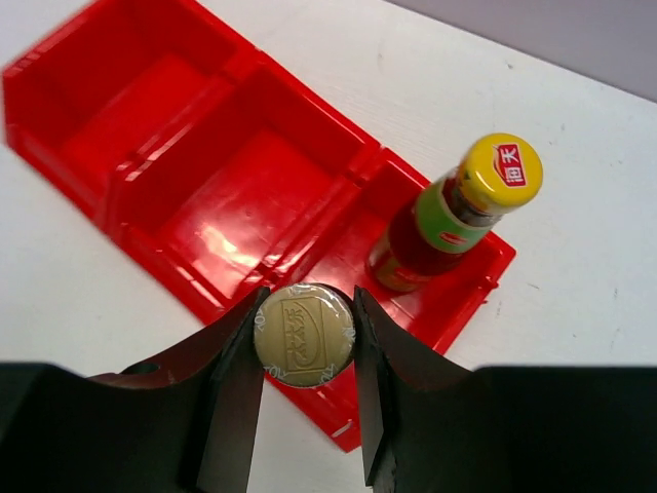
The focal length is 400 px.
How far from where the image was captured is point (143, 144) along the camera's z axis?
273mm

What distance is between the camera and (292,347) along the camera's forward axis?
0.108 meters

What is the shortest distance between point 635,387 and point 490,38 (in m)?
0.463

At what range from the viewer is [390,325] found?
105 millimetres

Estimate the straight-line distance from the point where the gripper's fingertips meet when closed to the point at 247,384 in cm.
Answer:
5.1

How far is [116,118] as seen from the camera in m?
0.358

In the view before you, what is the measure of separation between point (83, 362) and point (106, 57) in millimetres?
250

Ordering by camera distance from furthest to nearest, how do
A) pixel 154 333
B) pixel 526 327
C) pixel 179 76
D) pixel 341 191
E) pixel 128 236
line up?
pixel 179 76 > pixel 526 327 > pixel 154 333 > pixel 128 236 > pixel 341 191

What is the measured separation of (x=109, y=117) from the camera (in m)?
0.357

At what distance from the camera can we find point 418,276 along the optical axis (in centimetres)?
26.4

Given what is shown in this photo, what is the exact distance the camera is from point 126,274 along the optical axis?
0.331 meters

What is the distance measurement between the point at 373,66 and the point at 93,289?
32.4 cm

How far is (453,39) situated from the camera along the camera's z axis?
406mm

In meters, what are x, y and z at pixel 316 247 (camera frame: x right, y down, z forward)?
(-0.008, -0.004, 0.272)

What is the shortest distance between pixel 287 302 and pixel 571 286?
33.3cm

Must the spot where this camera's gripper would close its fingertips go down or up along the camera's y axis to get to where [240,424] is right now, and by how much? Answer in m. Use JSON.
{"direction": "down", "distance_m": 0.025}

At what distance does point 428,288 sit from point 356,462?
14.9 centimetres

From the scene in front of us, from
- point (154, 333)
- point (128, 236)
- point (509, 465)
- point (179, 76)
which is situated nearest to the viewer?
point (509, 465)

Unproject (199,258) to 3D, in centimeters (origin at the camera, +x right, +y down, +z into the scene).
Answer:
(-10.7, 0.5, 33.4)

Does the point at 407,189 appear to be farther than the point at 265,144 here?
No

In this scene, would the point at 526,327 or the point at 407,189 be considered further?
the point at 526,327

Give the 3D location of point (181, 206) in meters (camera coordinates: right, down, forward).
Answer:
(-0.126, -0.039, 0.342)

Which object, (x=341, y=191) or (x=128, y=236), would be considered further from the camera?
(x=128, y=236)

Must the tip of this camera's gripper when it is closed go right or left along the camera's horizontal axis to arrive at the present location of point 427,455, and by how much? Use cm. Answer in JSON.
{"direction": "right", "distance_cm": 2.0}

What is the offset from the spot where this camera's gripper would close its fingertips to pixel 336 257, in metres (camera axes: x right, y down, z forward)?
(0.013, -0.013, 0.193)

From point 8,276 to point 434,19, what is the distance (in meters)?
0.461

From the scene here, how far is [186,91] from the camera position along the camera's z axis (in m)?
0.369
